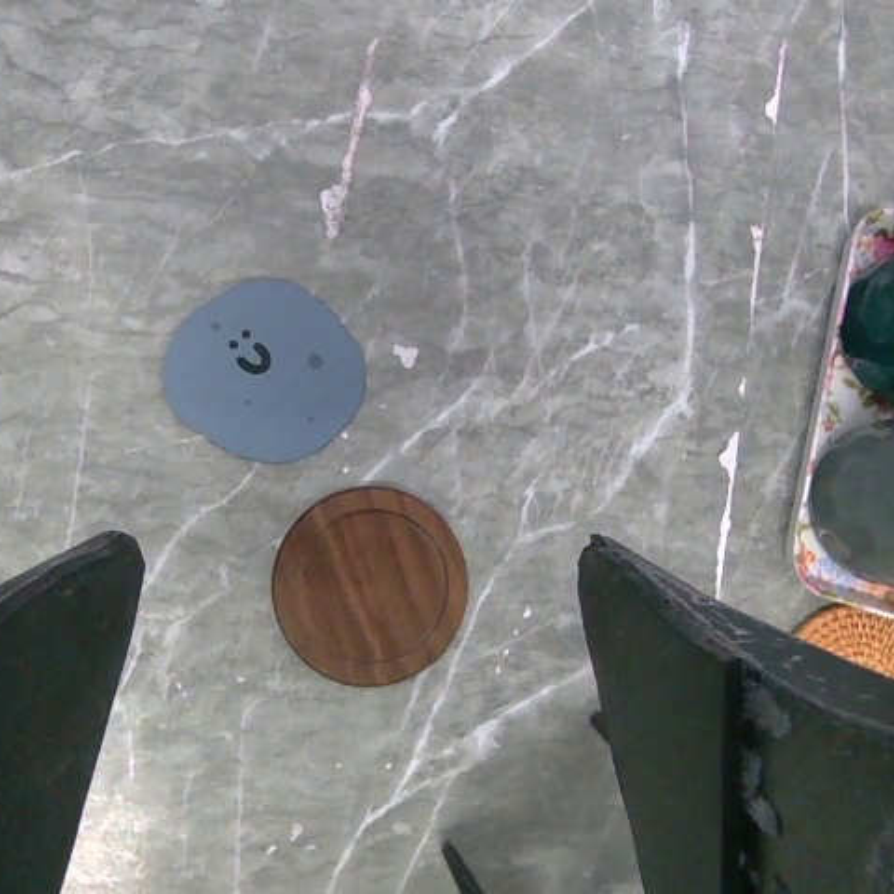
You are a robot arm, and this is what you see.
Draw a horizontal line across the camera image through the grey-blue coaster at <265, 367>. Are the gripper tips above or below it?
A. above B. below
B. below
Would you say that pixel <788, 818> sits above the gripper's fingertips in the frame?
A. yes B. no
B. no
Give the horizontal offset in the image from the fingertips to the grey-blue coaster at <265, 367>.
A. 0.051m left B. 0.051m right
A. 0.051m left
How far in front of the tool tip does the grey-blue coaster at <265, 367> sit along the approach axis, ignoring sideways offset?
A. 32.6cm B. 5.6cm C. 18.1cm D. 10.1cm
C. 18.1cm
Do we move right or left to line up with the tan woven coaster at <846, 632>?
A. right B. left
A. right
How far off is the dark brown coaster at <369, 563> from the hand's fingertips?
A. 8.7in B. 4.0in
A. 8.7in
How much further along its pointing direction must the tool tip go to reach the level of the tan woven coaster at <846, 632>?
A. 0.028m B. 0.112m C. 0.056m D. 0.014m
B. 0.112m
